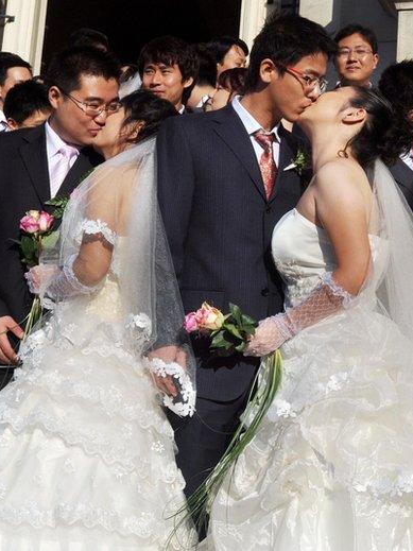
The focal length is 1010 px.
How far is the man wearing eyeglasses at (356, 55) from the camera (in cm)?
570.3
